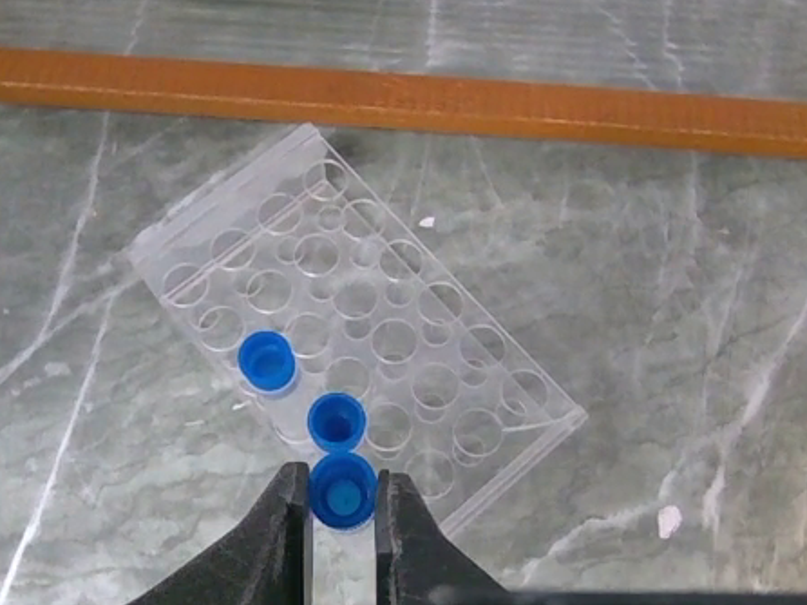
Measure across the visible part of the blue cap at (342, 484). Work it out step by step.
Physical size: about 1.3 cm
Endpoints: (342, 453), (342, 529)
Size in pixels = 529 - 453 = 76 px
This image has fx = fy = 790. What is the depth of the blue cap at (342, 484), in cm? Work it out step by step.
Distance from the camera = focal length * physical size / size in pixels = 790 * 1.3 / 76 = 13.5 cm
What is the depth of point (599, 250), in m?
0.29
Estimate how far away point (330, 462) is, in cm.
13.9
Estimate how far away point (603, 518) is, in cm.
25.9
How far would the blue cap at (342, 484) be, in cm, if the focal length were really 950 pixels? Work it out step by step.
Distance from the camera = focal length * physical size / size in pixels = 950 * 1.3 / 76 = 16.2 cm
